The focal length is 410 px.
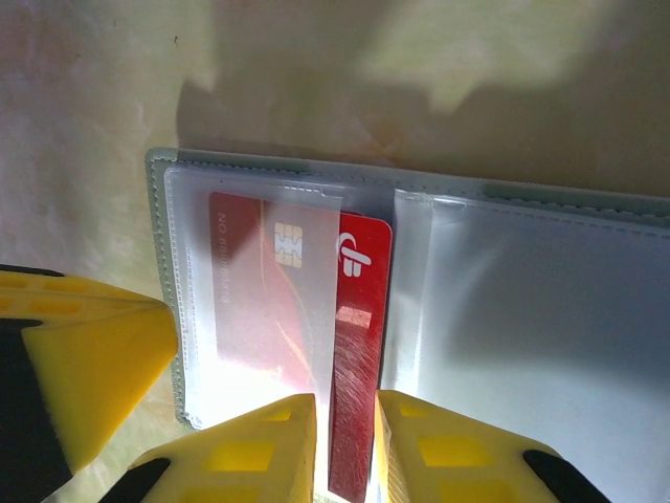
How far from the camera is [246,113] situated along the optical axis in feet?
0.37

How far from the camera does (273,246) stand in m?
0.11

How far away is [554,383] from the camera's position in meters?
0.08

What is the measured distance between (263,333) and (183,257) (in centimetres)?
3.6

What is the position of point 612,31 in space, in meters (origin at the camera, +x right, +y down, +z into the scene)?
(0.047, -0.038, 0.070)

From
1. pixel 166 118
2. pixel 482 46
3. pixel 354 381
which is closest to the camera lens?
pixel 482 46

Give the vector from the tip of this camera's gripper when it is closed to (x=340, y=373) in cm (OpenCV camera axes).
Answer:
(-0.1, -0.5, 1.4)

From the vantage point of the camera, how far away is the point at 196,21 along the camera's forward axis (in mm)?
113

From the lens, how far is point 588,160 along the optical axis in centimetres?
7.6

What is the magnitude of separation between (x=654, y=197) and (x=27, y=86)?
212 mm

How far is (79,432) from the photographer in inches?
3.42

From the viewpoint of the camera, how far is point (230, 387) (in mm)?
132

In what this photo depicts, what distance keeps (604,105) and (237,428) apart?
0.09 meters

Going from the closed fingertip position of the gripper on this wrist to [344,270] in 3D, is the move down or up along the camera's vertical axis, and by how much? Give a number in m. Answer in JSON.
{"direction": "up", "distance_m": 0.032}

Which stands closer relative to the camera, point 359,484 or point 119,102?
point 359,484

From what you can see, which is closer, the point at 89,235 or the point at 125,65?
the point at 125,65

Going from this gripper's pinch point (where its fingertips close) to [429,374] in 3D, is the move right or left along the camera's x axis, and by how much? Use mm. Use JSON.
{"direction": "right", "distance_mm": 20}

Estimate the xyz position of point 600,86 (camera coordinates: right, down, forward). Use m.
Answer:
(0.047, -0.030, 0.072)

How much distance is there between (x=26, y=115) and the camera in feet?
0.56

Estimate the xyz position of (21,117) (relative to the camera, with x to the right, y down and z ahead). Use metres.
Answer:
(-0.135, -0.057, 0.172)

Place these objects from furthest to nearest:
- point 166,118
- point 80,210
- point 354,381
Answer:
point 80,210 > point 166,118 > point 354,381

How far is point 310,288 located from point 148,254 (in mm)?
80

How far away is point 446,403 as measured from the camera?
3.76 inches

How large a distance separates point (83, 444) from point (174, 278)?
0.189ft

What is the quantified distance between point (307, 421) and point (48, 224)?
17.1 centimetres

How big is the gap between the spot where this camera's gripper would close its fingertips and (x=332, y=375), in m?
0.02
